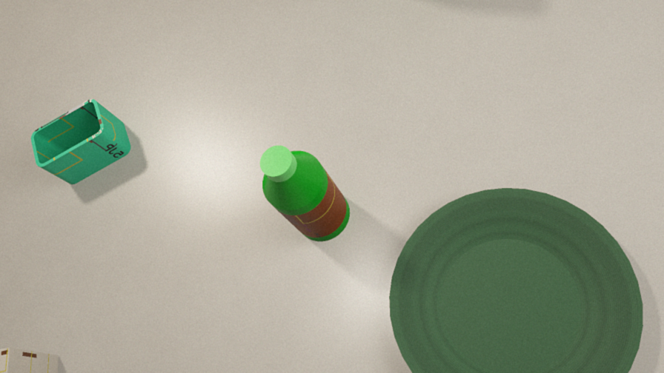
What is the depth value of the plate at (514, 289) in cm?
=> 54.9
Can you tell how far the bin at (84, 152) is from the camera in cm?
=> 70.9
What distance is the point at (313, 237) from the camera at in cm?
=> 61.2
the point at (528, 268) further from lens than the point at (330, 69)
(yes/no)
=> no
